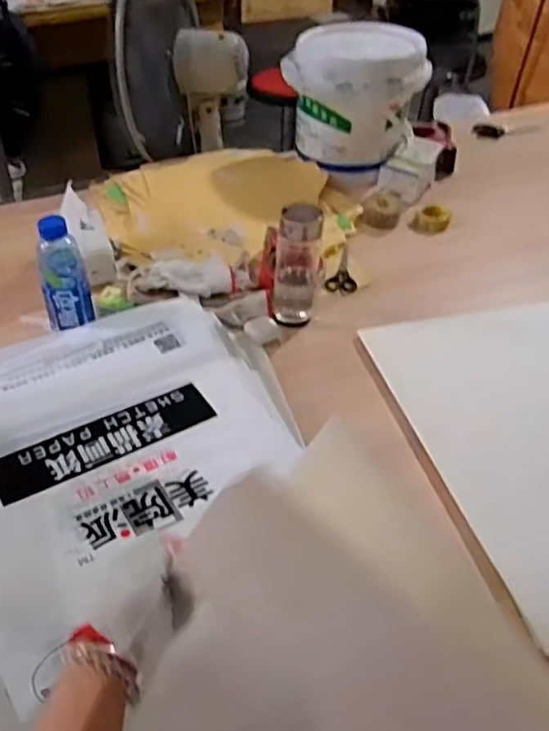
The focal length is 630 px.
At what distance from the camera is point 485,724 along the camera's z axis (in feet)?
1.28

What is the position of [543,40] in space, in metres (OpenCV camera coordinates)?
(0.787, -0.970, 2.063)

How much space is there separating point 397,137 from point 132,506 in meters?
0.94

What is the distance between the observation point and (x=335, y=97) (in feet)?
4.05

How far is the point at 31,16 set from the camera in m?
2.24

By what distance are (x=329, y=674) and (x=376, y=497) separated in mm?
126

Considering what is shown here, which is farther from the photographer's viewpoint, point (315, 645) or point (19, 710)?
point (19, 710)

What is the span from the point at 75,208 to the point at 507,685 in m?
0.95

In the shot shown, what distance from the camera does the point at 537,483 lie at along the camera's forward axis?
0.90 meters

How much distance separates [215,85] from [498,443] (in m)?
0.94

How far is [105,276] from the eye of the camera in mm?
1051

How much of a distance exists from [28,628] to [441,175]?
1.20 metres

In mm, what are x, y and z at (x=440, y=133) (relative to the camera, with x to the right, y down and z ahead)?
(345, -496, 1443)

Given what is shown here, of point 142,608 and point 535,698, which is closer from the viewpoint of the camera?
point 535,698

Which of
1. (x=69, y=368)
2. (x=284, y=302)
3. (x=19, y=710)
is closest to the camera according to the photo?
(x=19, y=710)

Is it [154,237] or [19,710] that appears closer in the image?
[19,710]

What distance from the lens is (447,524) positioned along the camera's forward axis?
0.76 metres

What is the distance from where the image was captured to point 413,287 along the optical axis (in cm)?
111.4

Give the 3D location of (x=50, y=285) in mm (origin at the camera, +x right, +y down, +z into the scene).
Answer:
(-321, -114, 870)

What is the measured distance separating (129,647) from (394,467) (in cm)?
46.5

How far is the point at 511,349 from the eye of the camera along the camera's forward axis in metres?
0.92

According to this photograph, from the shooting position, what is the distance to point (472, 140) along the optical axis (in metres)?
1.57

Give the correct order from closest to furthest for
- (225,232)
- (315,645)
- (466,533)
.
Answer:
(315,645) < (466,533) < (225,232)
